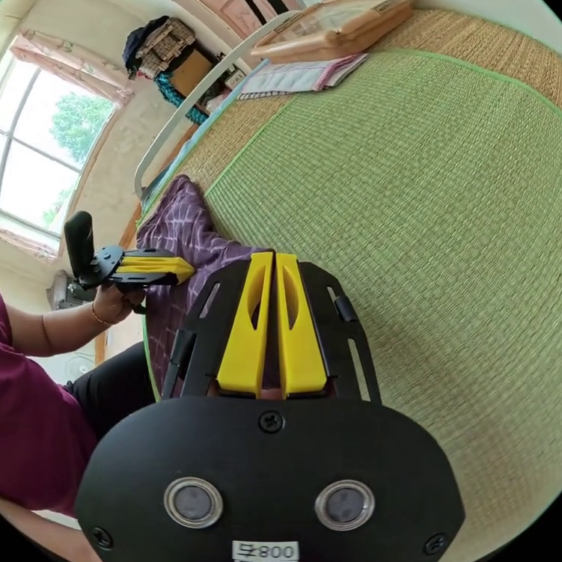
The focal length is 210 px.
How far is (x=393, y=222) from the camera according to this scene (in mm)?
211

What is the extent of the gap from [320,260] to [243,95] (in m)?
0.65

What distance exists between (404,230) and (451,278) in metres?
0.07

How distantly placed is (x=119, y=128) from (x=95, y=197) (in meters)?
1.22

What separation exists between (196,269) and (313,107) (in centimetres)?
38.1

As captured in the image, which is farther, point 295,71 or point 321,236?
point 295,71

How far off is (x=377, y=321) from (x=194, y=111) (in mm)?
2738

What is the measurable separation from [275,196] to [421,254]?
0.24m

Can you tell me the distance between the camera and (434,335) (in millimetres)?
167

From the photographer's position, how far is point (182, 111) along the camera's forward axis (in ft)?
1.96

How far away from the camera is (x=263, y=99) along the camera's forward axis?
17.56 inches

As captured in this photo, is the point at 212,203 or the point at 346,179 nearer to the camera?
the point at 346,179

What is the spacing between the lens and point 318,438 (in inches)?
1.79

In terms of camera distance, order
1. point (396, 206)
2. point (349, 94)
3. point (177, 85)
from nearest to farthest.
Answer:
1. point (396, 206)
2. point (349, 94)
3. point (177, 85)

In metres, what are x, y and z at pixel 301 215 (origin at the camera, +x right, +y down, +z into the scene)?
(0.030, -0.091, 0.288)

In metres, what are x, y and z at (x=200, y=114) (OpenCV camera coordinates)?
(-0.942, -1.925, 1.860)

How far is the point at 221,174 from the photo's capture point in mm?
449

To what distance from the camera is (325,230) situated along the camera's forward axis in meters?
0.26

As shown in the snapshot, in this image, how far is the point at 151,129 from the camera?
7.184ft

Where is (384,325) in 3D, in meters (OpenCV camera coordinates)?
(0.104, 0.046, 0.198)

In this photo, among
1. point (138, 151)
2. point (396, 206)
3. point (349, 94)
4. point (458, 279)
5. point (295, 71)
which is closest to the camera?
point (458, 279)

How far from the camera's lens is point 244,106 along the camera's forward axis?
1.640 feet

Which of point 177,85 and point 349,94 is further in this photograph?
point 177,85
